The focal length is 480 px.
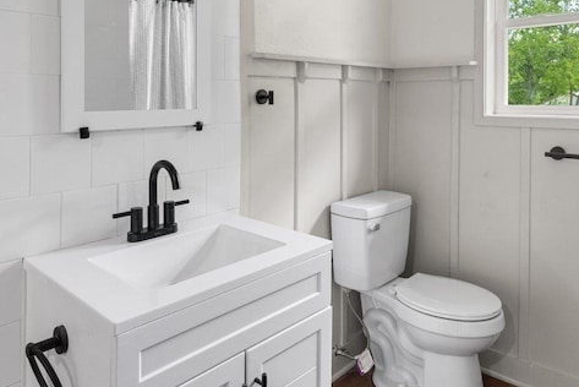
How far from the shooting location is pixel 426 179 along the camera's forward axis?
2393mm

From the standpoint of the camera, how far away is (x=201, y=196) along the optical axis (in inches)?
63.6

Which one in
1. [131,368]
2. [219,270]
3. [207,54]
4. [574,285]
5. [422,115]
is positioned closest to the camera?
[131,368]

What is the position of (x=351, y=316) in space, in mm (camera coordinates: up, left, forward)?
(-592, -301, 2301)

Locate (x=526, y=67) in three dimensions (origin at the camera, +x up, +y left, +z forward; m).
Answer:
(0.58, -1.09, 2.18)

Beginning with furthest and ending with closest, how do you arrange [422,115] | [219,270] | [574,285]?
[422,115] > [574,285] > [219,270]

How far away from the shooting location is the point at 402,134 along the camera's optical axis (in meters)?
2.47

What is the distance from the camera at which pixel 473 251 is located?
228cm

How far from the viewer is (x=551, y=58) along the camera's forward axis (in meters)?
2.12

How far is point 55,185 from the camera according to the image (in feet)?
4.17

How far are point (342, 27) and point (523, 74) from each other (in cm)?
87

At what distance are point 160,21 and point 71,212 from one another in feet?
2.03

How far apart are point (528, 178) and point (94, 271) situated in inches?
70.7

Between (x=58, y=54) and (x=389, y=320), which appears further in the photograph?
(x=389, y=320)

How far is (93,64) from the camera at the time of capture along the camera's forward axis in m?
1.30

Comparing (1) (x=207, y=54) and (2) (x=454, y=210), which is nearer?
(1) (x=207, y=54)

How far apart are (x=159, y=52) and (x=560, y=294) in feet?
6.13

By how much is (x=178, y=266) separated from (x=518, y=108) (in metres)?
1.69

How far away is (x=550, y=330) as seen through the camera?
6.82 feet

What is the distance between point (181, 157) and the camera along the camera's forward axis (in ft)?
5.06

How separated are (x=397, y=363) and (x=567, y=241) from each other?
891 mm

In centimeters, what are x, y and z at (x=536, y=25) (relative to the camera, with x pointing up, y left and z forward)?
(75, -111, 212)
